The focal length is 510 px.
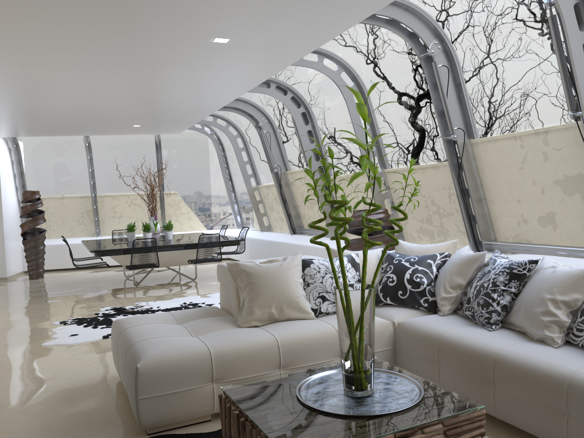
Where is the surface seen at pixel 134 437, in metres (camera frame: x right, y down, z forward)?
(-0.94, 1.31, 3.03)

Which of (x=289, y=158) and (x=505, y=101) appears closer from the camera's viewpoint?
(x=505, y=101)

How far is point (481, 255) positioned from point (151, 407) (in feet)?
7.96

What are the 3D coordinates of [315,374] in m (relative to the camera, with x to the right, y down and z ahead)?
(0.13, 0.84, 2.72)

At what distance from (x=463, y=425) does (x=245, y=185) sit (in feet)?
32.4

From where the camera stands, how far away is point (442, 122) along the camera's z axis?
523 centimetres

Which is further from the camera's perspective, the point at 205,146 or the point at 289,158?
the point at 205,146

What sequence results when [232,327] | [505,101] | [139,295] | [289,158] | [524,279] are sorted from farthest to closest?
[289,158]
[139,295]
[505,101]
[232,327]
[524,279]

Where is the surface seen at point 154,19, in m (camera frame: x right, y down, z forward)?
(-1.12, -1.63, 4.12)

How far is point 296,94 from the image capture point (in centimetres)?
791

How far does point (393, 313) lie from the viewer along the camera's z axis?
12.7ft

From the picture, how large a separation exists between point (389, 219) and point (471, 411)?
36.7 inches

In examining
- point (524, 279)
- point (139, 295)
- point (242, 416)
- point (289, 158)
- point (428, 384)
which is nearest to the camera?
point (242, 416)

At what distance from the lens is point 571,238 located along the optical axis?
4.61 m

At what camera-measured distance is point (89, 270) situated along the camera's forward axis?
11.6 m

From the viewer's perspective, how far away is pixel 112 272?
35.7 feet

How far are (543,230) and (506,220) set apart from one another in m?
0.42

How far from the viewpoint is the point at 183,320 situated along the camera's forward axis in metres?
4.02

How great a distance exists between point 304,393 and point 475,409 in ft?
2.61

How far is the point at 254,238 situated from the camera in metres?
10.7

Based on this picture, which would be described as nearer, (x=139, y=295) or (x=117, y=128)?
(x=139, y=295)

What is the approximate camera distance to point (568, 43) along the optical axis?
12.4 feet

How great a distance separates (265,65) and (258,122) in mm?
3631
